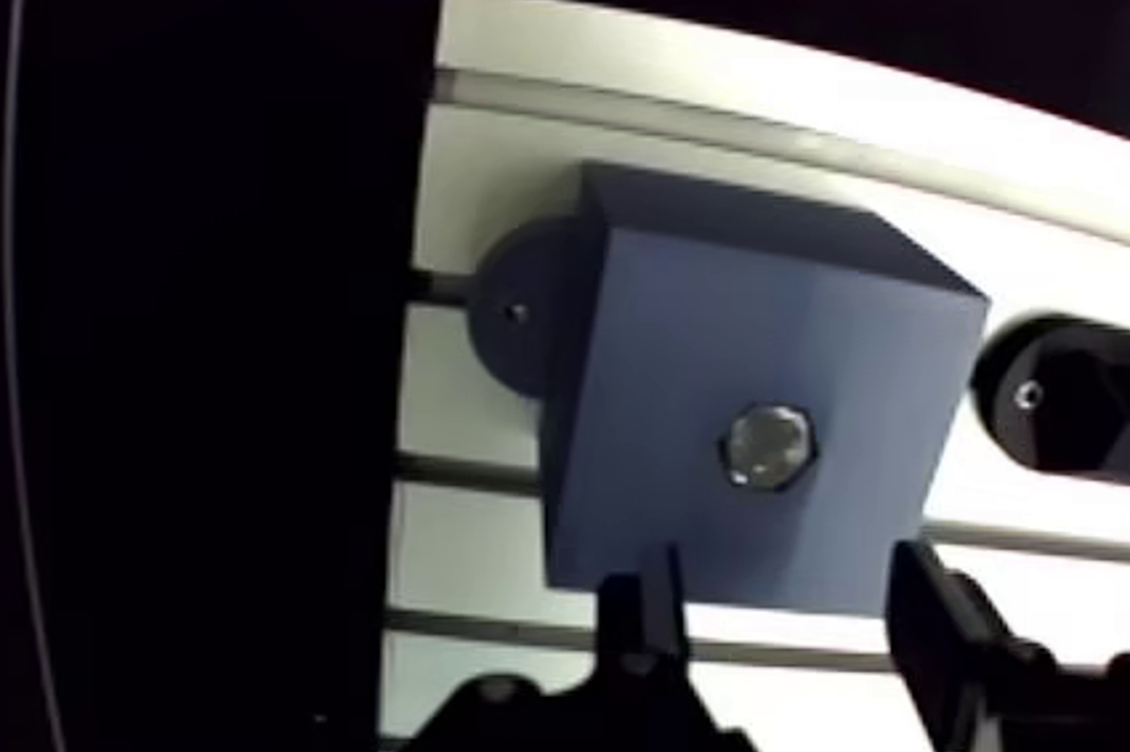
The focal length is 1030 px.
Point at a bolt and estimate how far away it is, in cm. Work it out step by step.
Position in the image: (767, 442)
Endpoints: (721, 447), (814, 447)
Span in pixels = 814 - 721 = 93 px
True span ≈ 1.8 cm
Distance = focal length × true span / span in pixels = 1030 × 1.8 / 93 = 19.9 cm
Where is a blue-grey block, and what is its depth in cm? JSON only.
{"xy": [753, 298], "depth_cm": 17.9}
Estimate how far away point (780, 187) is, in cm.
24.1
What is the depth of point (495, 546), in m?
0.282
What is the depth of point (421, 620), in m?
0.296
